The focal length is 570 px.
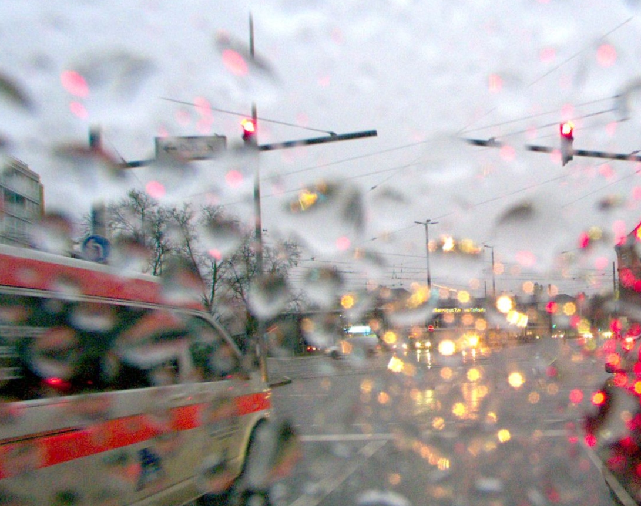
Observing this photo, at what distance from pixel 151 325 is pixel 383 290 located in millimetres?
56537

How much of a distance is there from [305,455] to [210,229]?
7410 mm

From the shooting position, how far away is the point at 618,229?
1242 cm

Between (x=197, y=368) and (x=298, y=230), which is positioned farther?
(x=298, y=230)

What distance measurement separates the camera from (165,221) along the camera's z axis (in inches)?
553

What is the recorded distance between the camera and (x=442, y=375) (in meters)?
58.2

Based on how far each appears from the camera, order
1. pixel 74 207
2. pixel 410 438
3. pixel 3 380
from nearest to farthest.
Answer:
pixel 3 380
pixel 410 438
pixel 74 207

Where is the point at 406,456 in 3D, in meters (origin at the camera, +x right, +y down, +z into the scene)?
(1.11, 2.63, 7.18)

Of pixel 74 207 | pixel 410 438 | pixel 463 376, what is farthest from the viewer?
pixel 463 376

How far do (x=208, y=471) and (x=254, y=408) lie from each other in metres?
1.01

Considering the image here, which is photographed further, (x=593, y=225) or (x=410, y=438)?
(x=593, y=225)

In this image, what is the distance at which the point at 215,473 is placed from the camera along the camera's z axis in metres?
5.10

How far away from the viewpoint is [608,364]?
23.3ft

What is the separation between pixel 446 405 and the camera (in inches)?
2250

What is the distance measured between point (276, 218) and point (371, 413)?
200 inches

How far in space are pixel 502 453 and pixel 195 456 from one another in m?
4.07

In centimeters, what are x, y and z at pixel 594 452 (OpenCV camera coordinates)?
(357, 256, 664)

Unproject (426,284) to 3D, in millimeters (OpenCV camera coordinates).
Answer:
(11426, 3228, 59856)

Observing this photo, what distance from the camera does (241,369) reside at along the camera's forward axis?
5751mm

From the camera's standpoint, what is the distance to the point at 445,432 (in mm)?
8700

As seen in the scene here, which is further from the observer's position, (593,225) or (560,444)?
(593,225)

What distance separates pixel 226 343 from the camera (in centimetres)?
573

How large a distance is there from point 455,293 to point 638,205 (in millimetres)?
47699
